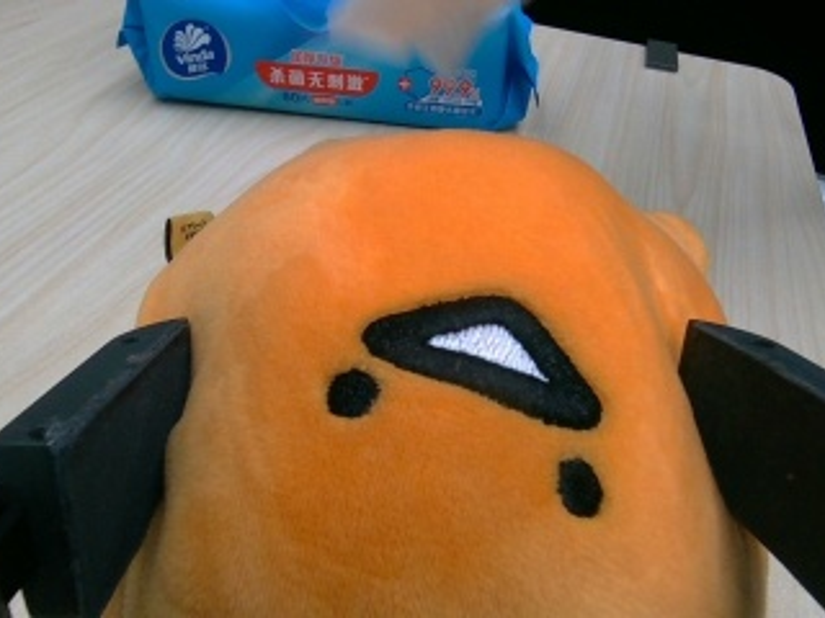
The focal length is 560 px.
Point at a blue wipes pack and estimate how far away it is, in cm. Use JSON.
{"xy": [256, 55], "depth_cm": 27.2}
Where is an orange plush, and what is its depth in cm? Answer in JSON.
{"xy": [439, 459], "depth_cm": 7.2}
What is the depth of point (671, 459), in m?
0.074
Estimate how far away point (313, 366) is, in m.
0.077
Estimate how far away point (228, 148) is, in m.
0.275
